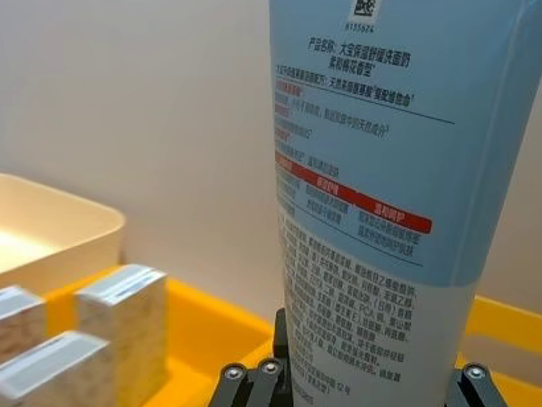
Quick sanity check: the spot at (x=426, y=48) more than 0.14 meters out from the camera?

no

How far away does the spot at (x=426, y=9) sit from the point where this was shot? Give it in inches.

Roughly 3.4 inches.

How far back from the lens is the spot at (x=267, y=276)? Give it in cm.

I'd estimate 52.3 centimeters.

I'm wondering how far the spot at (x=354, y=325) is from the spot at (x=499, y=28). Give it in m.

Around 0.066 meters.

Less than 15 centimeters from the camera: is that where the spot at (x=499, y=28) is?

yes

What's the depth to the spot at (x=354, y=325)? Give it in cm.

It's roughly 11.3 centimeters from the lens.

